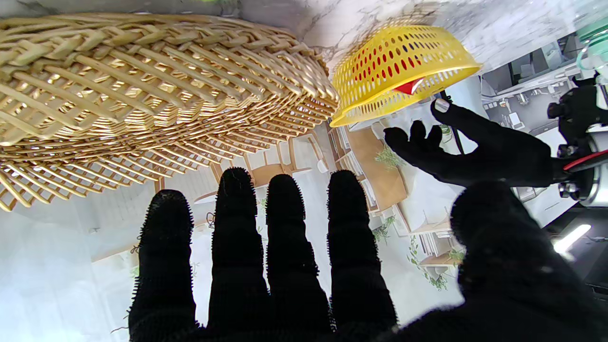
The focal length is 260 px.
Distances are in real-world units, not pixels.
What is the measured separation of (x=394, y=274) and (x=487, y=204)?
100.9 centimetres

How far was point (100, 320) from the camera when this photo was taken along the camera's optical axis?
50.0 cm

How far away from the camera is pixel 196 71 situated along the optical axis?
0.137m

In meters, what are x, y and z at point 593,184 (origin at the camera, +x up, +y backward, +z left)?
(-0.010, -0.246, -0.286)

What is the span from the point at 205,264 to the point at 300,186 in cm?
38.1

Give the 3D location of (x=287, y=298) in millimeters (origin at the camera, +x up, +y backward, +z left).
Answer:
(-46, -95, 4)

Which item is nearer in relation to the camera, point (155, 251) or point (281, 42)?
point (155, 251)

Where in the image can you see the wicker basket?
(143, 94)

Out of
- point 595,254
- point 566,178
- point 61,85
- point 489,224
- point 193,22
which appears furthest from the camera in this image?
point 595,254

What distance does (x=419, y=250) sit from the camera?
1.043 metres

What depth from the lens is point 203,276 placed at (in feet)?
2.025

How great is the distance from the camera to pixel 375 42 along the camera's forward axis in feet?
0.913

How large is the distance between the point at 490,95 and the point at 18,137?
2431 millimetres

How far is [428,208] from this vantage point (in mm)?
1085

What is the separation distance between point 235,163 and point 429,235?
850mm

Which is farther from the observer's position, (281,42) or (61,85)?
(281,42)

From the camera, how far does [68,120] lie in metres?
0.112

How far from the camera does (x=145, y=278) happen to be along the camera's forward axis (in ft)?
0.305

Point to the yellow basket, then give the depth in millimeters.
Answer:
(403, 66), 255 millimeters
